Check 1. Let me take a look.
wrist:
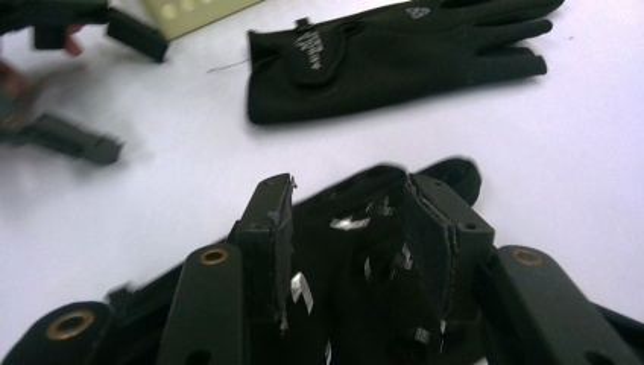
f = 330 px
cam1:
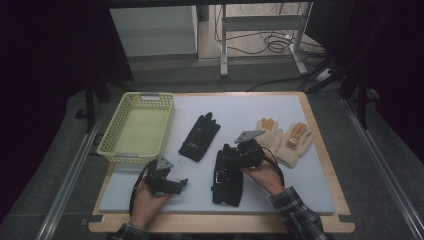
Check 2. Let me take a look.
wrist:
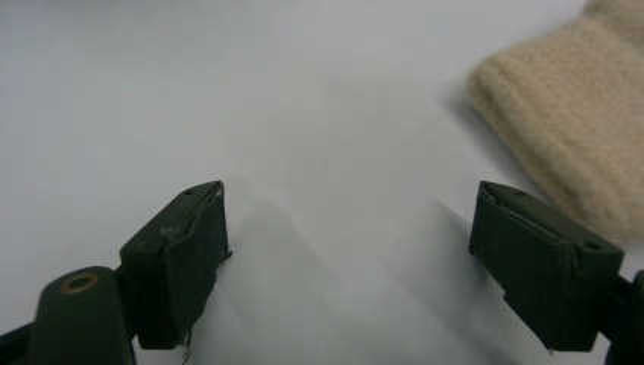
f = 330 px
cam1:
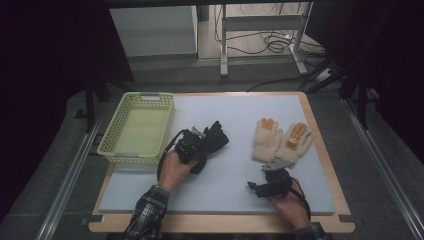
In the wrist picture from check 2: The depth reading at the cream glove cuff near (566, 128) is 110 millimetres.
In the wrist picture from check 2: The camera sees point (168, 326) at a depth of 63 millimetres.
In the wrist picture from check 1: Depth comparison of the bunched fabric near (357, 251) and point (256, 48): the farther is point (256, 48).
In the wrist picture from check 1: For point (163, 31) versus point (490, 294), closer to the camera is point (490, 294).
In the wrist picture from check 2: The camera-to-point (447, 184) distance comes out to 118 millimetres.
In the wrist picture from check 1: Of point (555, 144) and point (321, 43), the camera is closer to point (555, 144).
